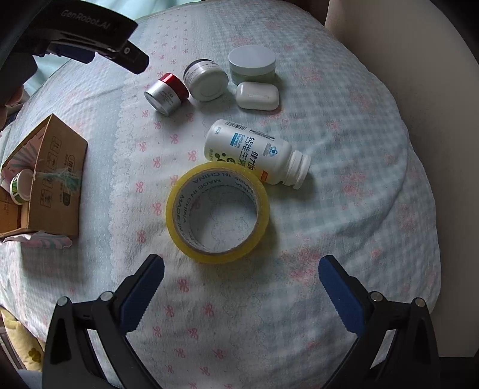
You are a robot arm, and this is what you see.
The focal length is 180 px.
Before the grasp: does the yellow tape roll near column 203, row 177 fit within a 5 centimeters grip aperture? No
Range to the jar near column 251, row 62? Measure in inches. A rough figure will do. Estimated at 8 inches.
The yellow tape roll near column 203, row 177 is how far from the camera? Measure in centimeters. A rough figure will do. Approximately 18 centimeters.
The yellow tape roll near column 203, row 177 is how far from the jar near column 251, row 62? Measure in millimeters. Somewhere around 173 millimeters.
